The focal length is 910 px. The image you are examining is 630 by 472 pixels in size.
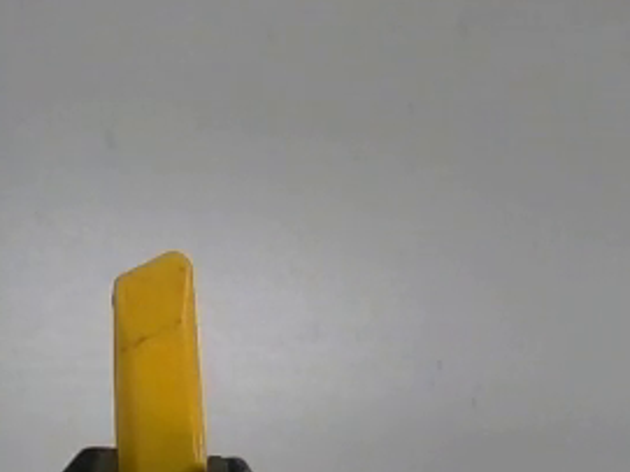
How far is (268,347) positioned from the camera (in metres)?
0.317

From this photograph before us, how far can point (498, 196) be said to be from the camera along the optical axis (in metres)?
0.379

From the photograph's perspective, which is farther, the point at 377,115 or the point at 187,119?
the point at 377,115

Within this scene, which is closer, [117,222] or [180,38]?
[117,222]

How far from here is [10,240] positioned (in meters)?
0.291

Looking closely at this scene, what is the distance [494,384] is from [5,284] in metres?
0.184

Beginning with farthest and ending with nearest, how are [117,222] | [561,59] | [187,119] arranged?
[561,59]
[187,119]
[117,222]

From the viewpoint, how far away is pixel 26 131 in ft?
1.003

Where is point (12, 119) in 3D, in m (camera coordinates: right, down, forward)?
(-0.102, -0.039, 0.305)

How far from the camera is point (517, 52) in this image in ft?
1.337

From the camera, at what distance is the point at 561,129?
40.4cm

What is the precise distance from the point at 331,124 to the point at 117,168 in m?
0.087

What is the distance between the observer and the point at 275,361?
1.037 feet

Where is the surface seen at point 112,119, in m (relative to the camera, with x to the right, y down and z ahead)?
(-0.071, -0.040, 0.320)

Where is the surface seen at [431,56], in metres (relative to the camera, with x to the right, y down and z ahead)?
(0.045, -0.070, 0.387)

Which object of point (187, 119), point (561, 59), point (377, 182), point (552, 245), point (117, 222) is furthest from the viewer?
point (561, 59)

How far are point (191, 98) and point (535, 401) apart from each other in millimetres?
173

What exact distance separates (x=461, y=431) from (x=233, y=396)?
9.0 cm

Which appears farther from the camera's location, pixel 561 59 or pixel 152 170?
pixel 561 59

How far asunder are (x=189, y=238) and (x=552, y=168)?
0.532 ft

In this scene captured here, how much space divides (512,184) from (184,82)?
13.9 centimetres

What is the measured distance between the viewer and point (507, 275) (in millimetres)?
369

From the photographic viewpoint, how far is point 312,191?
34.4cm
